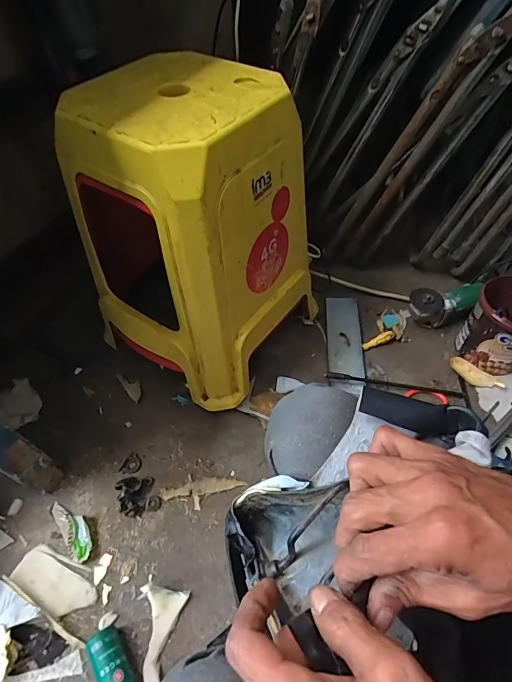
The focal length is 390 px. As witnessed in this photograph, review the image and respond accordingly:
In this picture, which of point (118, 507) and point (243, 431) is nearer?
point (118, 507)

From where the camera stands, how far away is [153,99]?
494 mm

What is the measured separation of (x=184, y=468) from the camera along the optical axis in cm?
69.7

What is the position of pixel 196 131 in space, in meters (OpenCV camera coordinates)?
(-0.068, -0.240, 0.446)

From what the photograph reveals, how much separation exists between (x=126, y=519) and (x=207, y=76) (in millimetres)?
682

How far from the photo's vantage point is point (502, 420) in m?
0.729

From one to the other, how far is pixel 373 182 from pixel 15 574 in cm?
94.6

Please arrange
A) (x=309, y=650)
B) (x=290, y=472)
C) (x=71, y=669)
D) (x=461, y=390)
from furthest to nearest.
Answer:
(x=461, y=390)
(x=71, y=669)
(x=290, y=472)
(x=309, y=650)

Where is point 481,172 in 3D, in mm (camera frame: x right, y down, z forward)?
(460, -344, 791)

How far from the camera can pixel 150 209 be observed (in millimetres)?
486

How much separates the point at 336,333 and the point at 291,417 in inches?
21.49

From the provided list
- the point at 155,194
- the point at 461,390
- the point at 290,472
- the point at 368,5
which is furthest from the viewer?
the point at 461,390

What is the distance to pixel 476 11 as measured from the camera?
72.3cm

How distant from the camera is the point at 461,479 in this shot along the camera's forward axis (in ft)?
0.766

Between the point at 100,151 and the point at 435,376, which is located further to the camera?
the point at 435,376

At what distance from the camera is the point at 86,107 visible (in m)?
0.477

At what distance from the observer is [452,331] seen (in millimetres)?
882

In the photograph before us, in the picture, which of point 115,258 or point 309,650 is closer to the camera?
point 309,650

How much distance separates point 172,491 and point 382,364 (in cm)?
49.1

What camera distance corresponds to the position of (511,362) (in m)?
0.767

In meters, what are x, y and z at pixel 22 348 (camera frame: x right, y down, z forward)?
(-0.500, 0.017, 0.833)

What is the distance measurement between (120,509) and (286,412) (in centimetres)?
44.2

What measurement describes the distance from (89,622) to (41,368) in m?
0.483
